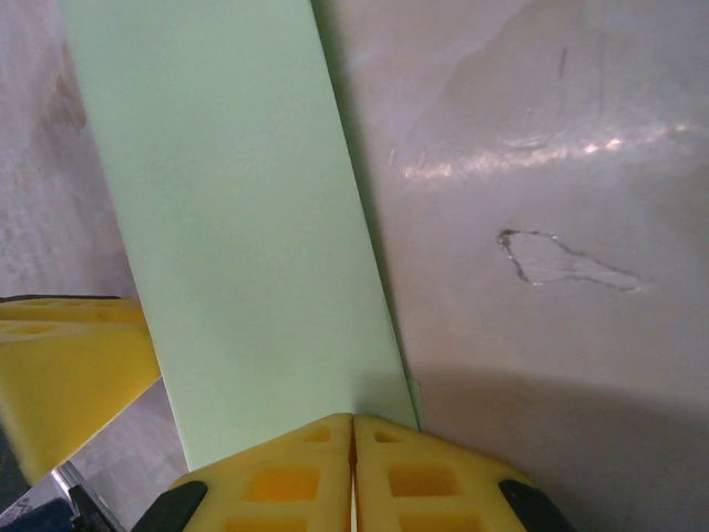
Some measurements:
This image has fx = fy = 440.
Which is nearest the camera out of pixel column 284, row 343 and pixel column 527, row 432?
Pixel column 527, row 432
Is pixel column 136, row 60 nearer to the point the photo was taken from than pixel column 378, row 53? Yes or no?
No
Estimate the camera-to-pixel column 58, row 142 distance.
0.178 m
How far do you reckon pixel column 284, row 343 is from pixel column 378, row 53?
0.058 m
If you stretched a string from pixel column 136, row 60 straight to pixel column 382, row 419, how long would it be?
0.100 m
